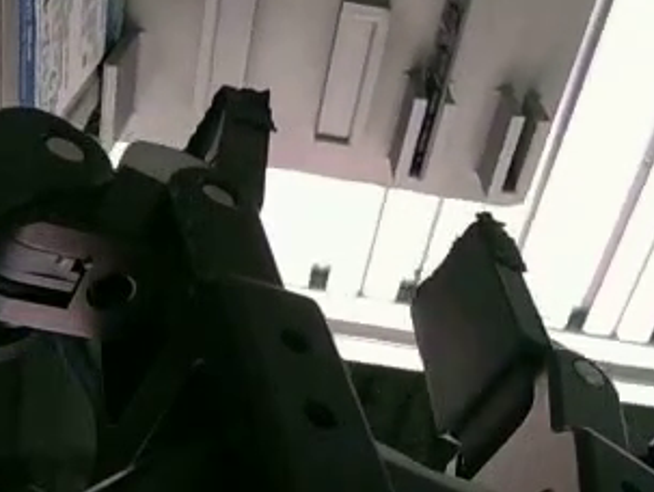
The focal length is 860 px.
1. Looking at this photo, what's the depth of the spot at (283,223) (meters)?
0.368 m
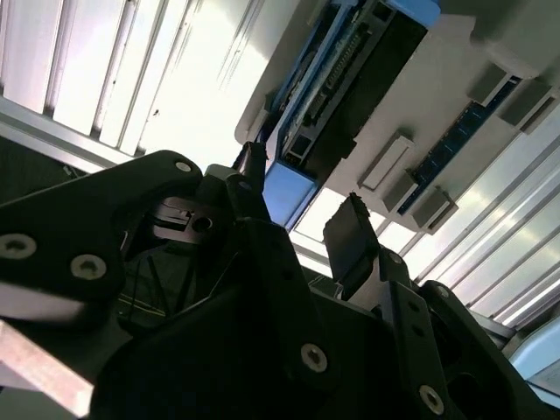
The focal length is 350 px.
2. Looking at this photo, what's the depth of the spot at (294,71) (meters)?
0.249 m
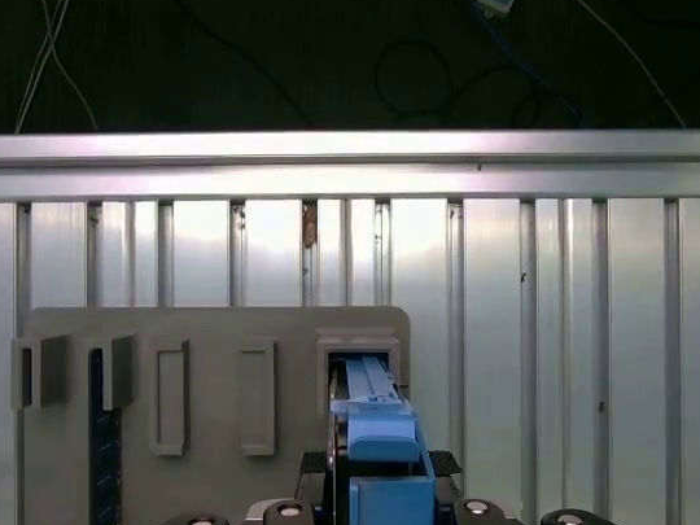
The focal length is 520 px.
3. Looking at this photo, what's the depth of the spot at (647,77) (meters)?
1.133 m
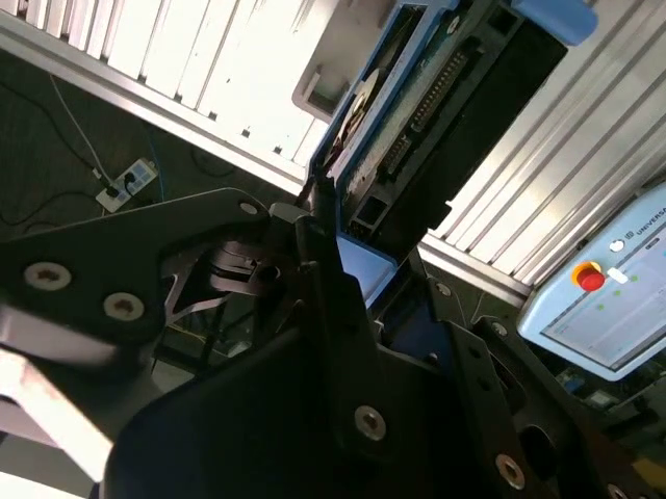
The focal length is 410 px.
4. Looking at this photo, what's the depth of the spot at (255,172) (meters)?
0.486 m
